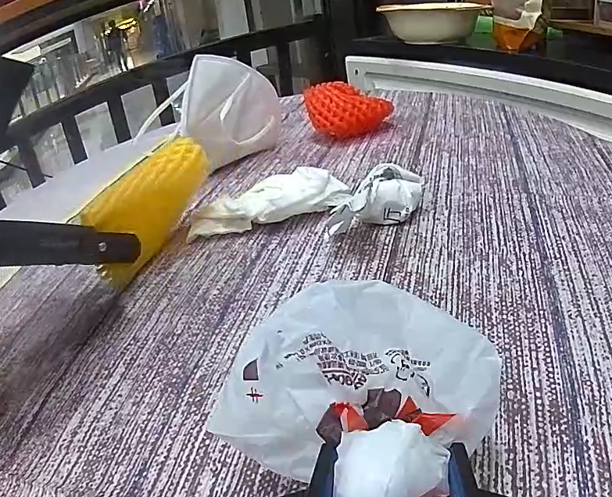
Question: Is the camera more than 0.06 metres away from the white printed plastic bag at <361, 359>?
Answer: Yes

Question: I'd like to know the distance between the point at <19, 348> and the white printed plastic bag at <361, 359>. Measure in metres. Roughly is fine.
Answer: 0.25 metres

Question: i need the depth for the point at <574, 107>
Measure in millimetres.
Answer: It's roughly 549 millimetres from the lens.

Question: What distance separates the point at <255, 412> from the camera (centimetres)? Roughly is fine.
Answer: It's roughly 13 centimetres from the lens.

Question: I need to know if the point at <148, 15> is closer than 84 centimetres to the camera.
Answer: No

